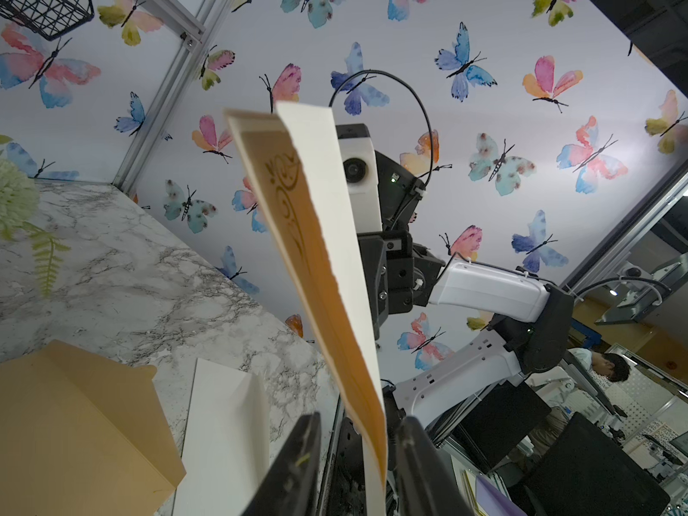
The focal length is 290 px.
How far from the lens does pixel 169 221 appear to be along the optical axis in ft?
2.675

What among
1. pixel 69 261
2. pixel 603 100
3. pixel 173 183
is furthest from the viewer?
pixel 173 183

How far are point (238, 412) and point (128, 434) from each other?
0.151m

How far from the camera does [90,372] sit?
0.351 meters

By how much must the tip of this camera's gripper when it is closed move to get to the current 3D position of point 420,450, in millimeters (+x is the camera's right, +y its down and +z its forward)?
(16, -4, -18)

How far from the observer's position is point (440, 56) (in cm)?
65.0

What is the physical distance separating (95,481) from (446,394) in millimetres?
432

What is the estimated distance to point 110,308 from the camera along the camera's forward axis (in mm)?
465

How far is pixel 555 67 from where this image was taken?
617 millimetres

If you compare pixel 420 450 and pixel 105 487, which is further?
pixel 105 487

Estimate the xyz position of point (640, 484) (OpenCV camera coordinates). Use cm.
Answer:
(119.0, 84.9, 108.8)

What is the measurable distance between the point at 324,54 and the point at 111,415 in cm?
74.0

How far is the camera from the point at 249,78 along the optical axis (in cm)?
71.8

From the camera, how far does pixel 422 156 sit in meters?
0.695

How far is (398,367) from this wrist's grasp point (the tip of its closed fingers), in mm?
767

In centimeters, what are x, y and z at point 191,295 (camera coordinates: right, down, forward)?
(-31.4, 7.3, 61.1)

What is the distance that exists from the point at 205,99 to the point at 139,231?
0.343 m

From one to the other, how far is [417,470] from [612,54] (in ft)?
2.909

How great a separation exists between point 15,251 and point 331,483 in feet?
1.891

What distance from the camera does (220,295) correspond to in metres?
0.677

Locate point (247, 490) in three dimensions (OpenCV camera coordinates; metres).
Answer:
(-0.126, 0.288, 0.383)

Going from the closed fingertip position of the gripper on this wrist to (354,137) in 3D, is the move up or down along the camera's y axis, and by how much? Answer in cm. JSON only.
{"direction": "up", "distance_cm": 12.9}

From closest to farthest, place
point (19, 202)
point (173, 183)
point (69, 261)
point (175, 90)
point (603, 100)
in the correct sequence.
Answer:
1. point (19, 202)
2. point (69, 261)
3. point (603, 100)
4. point (175, 90)
5. point (173, 183)

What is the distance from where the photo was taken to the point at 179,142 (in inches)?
30.28

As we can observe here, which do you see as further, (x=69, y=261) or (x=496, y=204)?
(x=496, y=204)

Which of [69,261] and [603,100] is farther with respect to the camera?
[603,100]

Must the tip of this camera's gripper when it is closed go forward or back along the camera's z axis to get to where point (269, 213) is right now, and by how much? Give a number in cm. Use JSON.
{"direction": "back", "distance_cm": 2.6}
